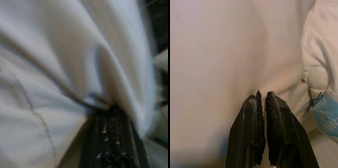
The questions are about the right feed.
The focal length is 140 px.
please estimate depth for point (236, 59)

9.7 cm

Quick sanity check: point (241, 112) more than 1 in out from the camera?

Yep

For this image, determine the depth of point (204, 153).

8.2 cm

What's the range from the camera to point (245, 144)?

6.5 cm

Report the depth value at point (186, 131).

8.2 cm

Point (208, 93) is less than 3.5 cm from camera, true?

Nope

